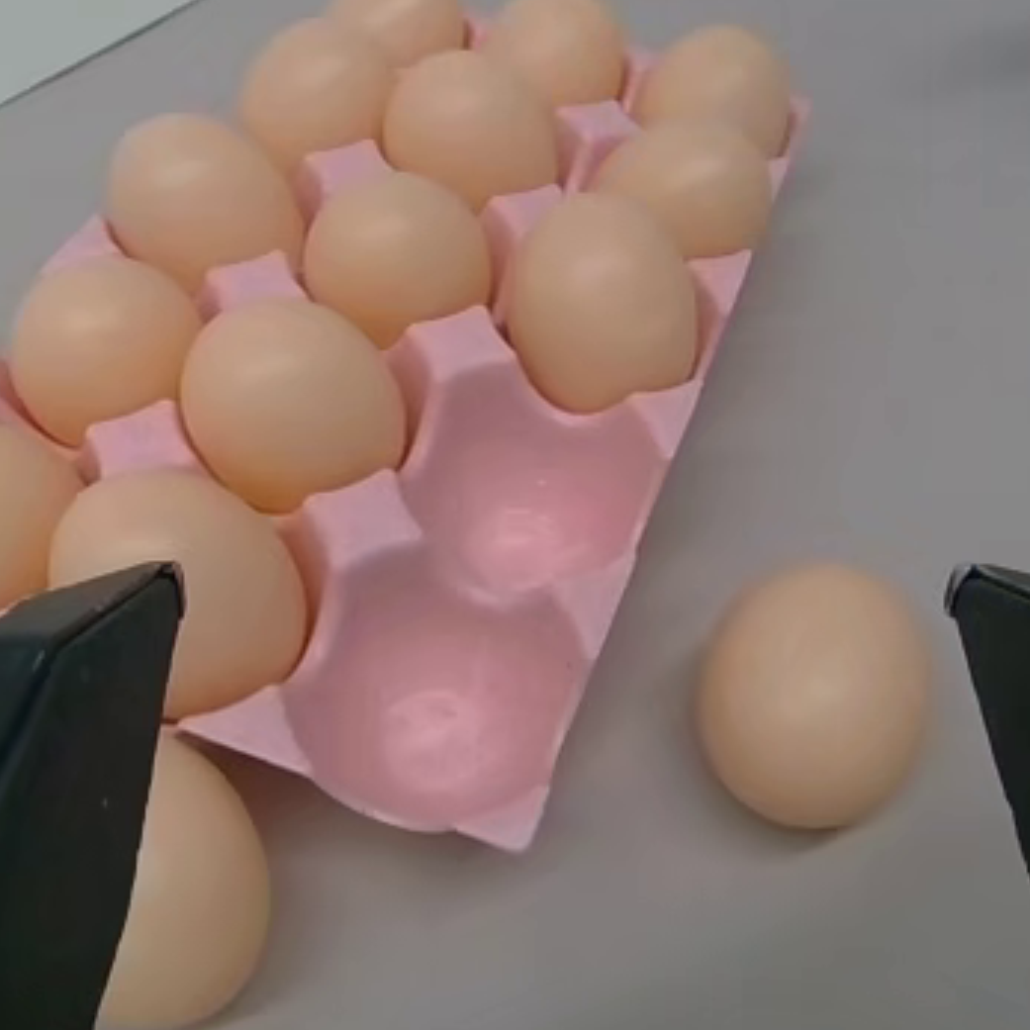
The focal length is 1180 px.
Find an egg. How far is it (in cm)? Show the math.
Location: (817, 672)
Edges: (813, 565), (813, 826)
Size in the image = 826 - 565 = 261 px
Actual size ≈ 4.3 cm
Depth = focal length · actual size / size in the image = 1180 · 4.3 / 261 = 19.4 cm
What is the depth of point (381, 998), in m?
0.18
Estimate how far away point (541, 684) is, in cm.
19.4
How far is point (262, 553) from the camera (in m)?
0.19
